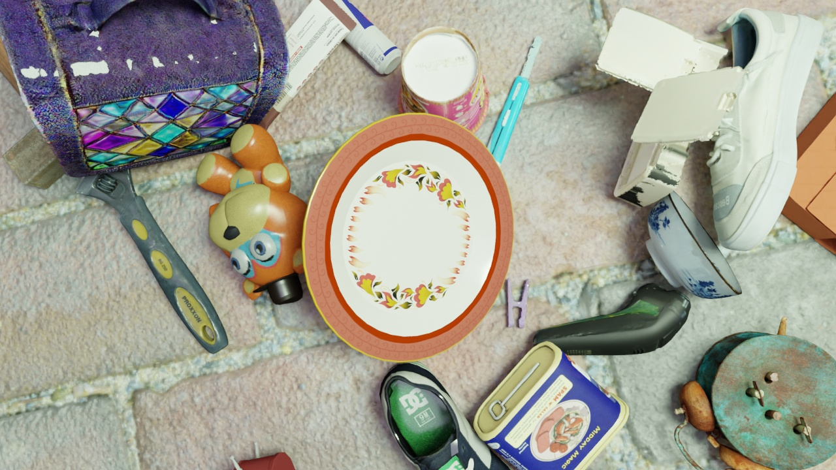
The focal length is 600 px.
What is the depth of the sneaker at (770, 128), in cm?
57.1
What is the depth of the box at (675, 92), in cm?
52.1
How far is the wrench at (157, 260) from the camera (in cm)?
62.2
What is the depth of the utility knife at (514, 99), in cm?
62.4
